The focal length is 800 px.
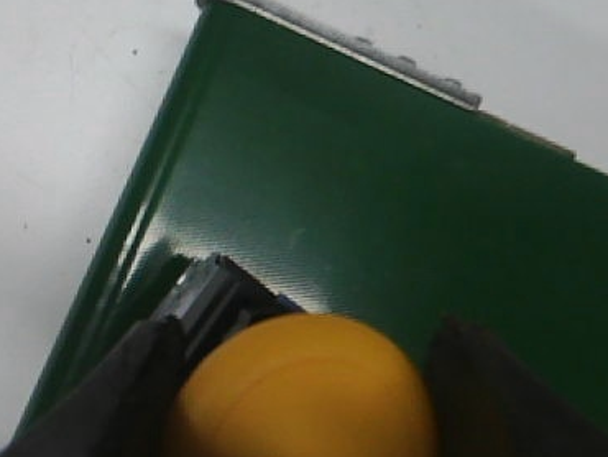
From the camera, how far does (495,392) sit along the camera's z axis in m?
0.10

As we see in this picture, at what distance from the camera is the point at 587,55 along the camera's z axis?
0.31 meters

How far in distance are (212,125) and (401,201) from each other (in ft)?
0.18

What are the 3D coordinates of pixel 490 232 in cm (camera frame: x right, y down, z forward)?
(5.1, 0.1, 22.1)

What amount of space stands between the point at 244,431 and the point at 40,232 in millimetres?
170

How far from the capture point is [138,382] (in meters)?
0.11

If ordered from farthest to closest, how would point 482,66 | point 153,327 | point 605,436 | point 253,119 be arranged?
1. point 482,66
2. point 253,119
3. point 153,327
4. point 605,436

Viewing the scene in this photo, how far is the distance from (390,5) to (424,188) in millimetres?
102

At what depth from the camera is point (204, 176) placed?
20.5 centimetres

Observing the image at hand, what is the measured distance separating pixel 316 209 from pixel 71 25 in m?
0.12

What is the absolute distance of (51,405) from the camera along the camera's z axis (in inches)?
7.67

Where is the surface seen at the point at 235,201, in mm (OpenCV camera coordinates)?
(-18, -7, 206)

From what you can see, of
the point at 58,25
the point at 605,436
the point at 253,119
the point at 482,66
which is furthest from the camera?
the point at 482,66

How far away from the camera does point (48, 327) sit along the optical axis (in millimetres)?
260

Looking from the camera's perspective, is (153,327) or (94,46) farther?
(94,46)

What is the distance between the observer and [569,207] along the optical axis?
227 mm

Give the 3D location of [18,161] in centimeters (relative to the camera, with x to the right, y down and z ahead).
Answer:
(-9.2, -2.2, 26.0)

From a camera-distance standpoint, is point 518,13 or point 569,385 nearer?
point 569,385

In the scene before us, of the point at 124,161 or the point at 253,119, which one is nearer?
the point at 253,119

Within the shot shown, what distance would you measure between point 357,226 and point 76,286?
0.10 meters

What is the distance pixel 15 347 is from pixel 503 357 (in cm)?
18.9

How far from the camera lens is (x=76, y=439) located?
8.8cm

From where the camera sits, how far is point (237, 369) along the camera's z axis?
116 mm
